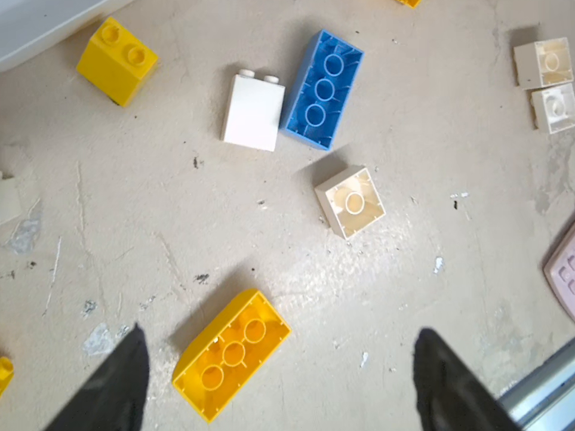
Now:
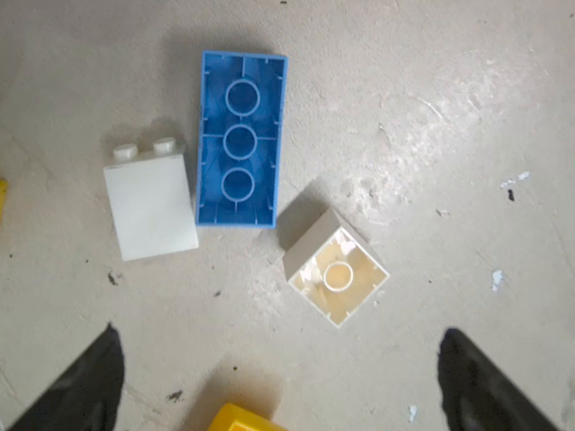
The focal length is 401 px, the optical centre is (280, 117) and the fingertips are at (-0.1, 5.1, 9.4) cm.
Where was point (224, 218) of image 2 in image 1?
[302, 132]
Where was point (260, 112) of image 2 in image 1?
[338, 79]
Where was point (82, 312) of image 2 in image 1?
[164, 180]
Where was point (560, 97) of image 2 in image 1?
[490, 152]
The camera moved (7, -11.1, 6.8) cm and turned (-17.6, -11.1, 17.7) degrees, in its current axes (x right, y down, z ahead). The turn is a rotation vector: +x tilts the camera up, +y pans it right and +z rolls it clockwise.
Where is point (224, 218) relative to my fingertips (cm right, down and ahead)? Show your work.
In image 1: (302, 132)
Lens distortion: small
Corrected for the turn = (302, 132) rotated by (17.6, 11.1, -17.7) degrees = (367, -15)
Shift in y = -15 - 218 = -233 px
Pixels from centre = -15 - 117 = -132 px
Depth = (focal length * move down - pixels from centre * move ahead) / shift = (401 * (-11.1) - (-132) * 6.8) / (-233) = (-4451.1 - (-897.6)) / (-233) = -3553.5 / (-233) = 15.3 cm
Right of the camera ≈ -2.1 cm
Down from the camera ≈ 3.6 cm
Offset = (right, down, depth) - fingertips = (-2.1, 3.6, 15.3) - (-0.1, 5.1, 9.4) = (-2.0, -1.5, 5.9) cm
Would closing now pinch that exact spot? no
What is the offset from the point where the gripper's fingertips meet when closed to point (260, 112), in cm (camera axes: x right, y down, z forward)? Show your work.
In image 1: (338, 79)
Lens distortion: small
Corrected for the turn = (338, 79) rotated by (17.6, 11.1, -17.7) degrees = (392, -89)
Shift in y = -89 - 112 = -201 px
Pixels from centre = -89 - 117 = -206 px
Depth = (focal length * move down - pixels from centre * move ahead) / shift = (401 * (-11.1) - (-206) * 6.8) / (-201) = (-4451.1 - (-1400.8)) / (-201) = -3050.3 / (-201) = 15.2 cm
Right of the camera = (x - centre x) * depth / focal length = (260 - 280) * 15.2 / 401 = -0.8 cm
Down from the camera = (y - centre y) * depth / focal length = (112 - 117) * 15.2 / 401 = -0.2 cm
Offset = (right, down, depth) - fingertips = (-0.8, -0.2, 15.2) - (-0.1, 5.1, 9.4) = (-0.7, -5.3, 5.8) cm
Would closing now pinch that exact spot? no
